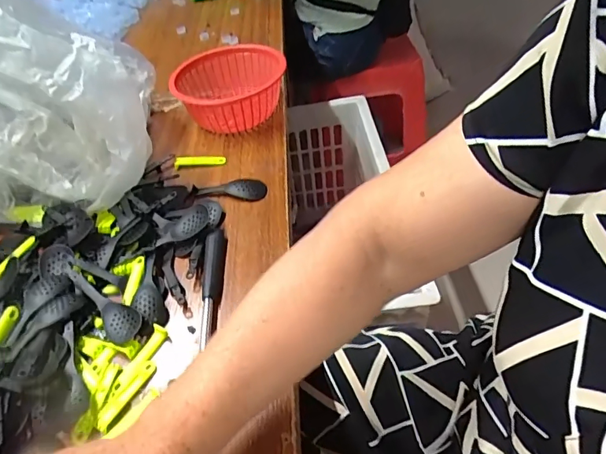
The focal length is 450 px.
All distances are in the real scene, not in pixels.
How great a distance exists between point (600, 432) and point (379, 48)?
1188 millimetres

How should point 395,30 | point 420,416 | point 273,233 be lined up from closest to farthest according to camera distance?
point 420,416, point 273,233, point 395,30

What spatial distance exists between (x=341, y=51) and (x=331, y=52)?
0.086 ft

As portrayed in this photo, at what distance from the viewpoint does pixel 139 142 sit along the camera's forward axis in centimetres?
54.1

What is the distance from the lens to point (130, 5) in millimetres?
1082

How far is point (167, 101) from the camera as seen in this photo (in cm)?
79.7

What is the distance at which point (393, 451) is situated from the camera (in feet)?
1.595

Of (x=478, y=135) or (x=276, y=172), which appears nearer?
(x=478, y=135)

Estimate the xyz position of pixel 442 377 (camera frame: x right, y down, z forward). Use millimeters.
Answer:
(146, 160, 497)

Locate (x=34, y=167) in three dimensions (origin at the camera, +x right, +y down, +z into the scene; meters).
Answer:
(-0.339, -0.075, 0.547)

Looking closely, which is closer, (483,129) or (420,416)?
(483,129)

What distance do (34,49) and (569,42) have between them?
0.476 m

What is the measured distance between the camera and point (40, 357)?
41.7 cm

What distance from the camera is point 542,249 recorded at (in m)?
0.264

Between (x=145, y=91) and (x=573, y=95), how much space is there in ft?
1.929

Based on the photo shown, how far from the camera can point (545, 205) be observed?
0.259 m

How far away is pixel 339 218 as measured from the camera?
0.358 m

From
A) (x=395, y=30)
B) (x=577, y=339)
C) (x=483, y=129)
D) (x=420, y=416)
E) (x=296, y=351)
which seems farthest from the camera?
(x=395, y=30)

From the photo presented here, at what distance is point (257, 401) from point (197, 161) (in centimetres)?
42.4

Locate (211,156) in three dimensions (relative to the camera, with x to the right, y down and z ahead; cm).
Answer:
(-13.5, -10.5, 66.2)

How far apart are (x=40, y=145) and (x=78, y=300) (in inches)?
7.84

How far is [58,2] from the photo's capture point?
112.3 cm

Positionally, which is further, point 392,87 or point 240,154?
point 392,87
